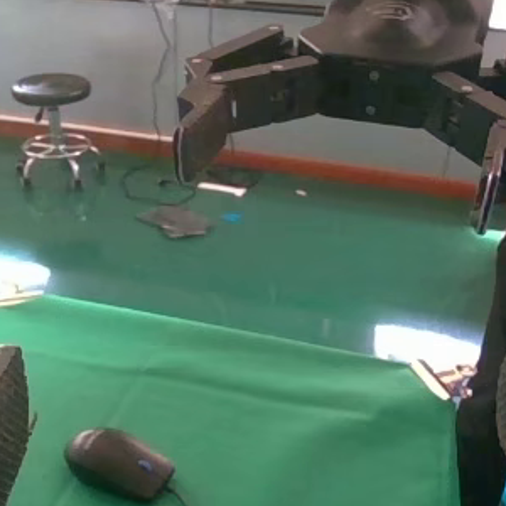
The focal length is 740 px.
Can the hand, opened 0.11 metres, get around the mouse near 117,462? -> Yes
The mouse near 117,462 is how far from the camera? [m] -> Approximately 0.669 metres.
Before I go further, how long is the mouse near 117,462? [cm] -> Probably 10.7 centimetres.
